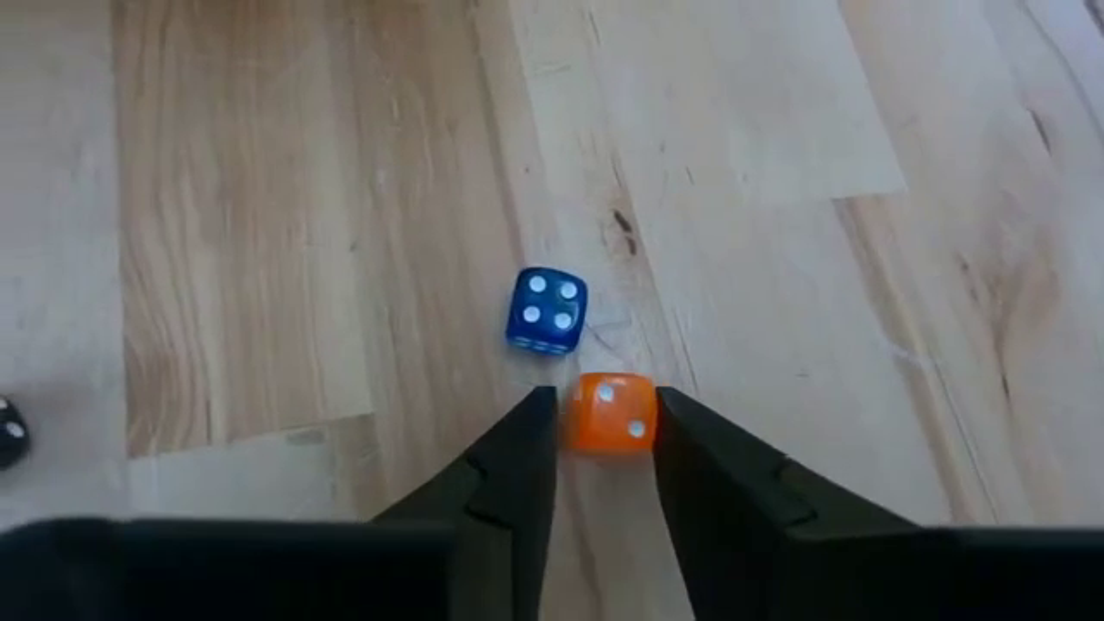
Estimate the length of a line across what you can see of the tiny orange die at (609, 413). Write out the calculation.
Physical span ~ 1.5 cm
Endpoints: (609, 373), (609, 456)
Span in pixels = 456 - 373 = 83 px
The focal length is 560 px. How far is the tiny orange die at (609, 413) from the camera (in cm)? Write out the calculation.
Depth = focal length * physical span / span in pixels = 560 * 1.5 / 83 = 10.1 cm
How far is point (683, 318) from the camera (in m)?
0.12
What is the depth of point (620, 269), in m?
0.12
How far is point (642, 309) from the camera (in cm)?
12.0
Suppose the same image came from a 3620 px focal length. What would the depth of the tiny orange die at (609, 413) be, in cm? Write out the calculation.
Depth = focal length * physical span / span in pixels = 3620 * 1.5 / 83 = 65.4 cm
